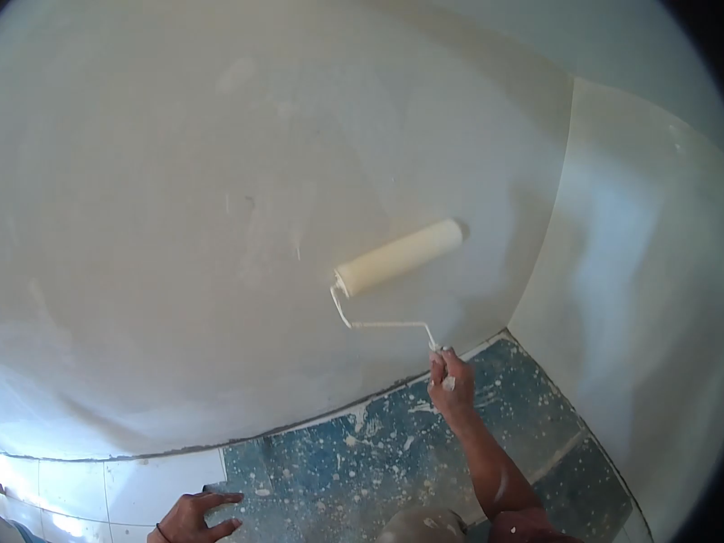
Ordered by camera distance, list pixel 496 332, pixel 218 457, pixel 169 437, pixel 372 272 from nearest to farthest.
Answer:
pixel 372 272, pixel 169 437, pixel 218 457, pixel 496 332

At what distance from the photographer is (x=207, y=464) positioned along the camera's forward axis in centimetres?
58.5

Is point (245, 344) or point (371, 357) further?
point (371, 357)

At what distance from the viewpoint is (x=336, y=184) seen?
375 mm

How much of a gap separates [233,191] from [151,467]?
2.998 ft

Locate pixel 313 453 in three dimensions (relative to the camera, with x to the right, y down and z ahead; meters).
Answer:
(-0.126, 0.516, 0.662)

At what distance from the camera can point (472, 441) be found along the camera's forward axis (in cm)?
37.9

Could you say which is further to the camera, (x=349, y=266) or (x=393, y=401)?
(x=393, y=401)

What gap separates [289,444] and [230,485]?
22.9 centimetres

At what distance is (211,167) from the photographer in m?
0.284

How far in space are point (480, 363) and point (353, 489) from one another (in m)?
0.614

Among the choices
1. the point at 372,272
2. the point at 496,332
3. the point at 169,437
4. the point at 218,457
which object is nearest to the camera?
the point at 372,272

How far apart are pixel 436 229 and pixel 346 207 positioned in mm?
169

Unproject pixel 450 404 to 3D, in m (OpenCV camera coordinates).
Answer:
(0.152, 0.220, 0.411)

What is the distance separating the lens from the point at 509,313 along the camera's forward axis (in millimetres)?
977

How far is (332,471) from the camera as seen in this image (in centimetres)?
62.2

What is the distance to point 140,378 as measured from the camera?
36.9 centimetres

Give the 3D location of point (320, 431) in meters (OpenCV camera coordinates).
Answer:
(-0.115, 0.471, 0.717)

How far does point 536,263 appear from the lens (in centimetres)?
81.6

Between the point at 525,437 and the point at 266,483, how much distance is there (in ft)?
2.626

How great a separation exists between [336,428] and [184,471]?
0.512 m

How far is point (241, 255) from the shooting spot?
36.7 cm
